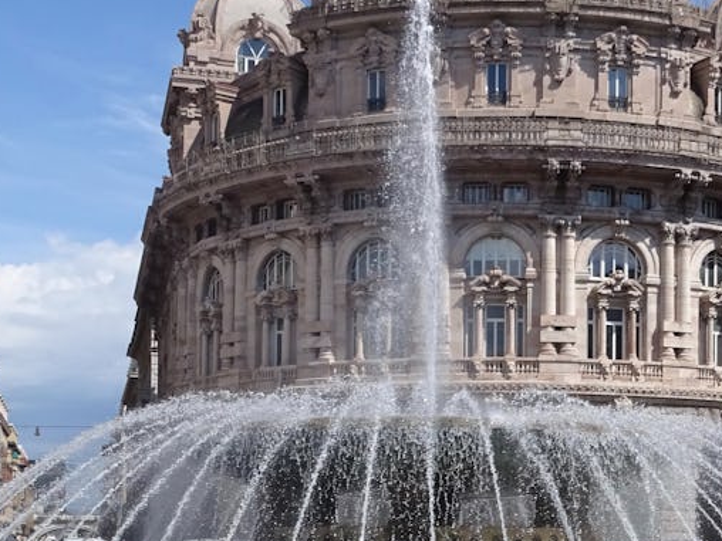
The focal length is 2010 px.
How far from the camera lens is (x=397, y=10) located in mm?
62039

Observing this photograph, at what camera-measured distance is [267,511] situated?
96.6 feet

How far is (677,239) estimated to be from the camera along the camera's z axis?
61753 millimetres

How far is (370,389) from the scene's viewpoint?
57596mm

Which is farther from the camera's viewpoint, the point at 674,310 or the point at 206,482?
the point at 674,310

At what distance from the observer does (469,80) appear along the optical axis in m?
62.1

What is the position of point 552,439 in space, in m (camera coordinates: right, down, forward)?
(2.83, 2.51, 29.73)

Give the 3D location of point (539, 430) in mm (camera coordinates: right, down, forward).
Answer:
(2620, 2363, 29514)

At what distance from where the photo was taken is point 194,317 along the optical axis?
69.4m

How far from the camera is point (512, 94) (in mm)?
61683

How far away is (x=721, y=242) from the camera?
62.8m

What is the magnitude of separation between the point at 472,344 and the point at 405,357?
6.80 feet

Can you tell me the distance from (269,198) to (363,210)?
407 cm

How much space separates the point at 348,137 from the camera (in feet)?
203

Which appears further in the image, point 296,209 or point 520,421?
point 296,209

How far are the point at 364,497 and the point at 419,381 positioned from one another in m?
31.4

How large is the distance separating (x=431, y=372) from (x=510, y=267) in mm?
6333

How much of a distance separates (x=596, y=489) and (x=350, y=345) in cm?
3162

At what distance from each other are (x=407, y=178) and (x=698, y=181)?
29.1ft

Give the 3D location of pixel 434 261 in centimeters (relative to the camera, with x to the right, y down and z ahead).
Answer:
(220, -26, 6061)

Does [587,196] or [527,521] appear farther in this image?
[587,196]
